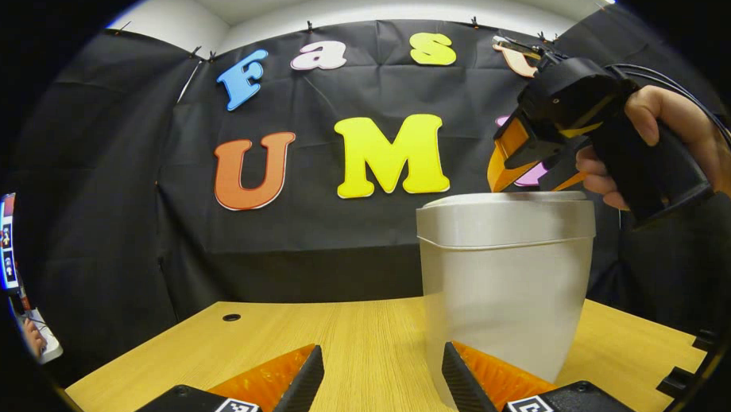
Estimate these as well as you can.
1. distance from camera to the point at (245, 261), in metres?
Approx. 0.678 m.
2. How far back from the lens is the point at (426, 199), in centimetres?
Approx. 70.5 cm.
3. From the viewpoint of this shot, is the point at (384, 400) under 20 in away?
Yep.
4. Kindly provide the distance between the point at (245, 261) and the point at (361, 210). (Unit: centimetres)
Approx. 38.3 cm.
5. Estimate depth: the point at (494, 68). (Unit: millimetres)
Approx. 793 mm.
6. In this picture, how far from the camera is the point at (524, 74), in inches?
Approx. 29.9 in.
